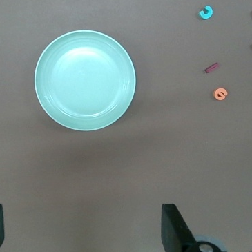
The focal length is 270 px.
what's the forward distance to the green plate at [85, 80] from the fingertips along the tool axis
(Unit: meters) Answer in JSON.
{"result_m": 0.386}
